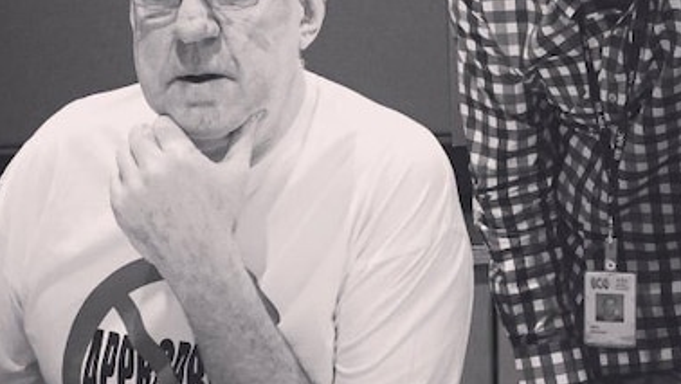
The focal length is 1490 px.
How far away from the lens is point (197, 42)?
158 cm

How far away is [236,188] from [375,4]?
204 cm

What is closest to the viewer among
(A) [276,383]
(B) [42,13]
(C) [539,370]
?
(A) [276,383]

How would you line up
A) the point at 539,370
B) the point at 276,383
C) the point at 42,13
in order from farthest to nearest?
the point at 42,13 > the point at 539,370 > the point at 276,383

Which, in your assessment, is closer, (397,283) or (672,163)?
(397,283)

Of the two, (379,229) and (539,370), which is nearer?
(379,229)

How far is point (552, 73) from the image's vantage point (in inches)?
79.7

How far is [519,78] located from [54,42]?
5.80ft

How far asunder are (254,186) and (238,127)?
0.22 feet

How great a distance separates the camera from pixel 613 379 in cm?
217

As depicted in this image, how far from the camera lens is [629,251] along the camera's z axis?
216cm

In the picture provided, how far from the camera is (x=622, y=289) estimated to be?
2060 millimetres

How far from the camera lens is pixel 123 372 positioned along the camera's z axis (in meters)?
1.59

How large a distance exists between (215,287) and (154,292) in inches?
6.0

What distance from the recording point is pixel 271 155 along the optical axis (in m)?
1.65

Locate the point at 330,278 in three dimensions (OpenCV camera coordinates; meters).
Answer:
(-0.01, 0.09, 1.59)

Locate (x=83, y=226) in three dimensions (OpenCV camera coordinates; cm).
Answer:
(-28, 4, 166)

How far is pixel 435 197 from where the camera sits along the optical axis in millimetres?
1648

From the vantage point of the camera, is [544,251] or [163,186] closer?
[163,186]

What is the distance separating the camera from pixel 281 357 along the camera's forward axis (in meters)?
1.48

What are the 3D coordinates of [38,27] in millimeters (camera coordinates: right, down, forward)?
(-713, -388, 3523)

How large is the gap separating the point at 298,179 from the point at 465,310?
231mm

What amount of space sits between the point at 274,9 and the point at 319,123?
146mm
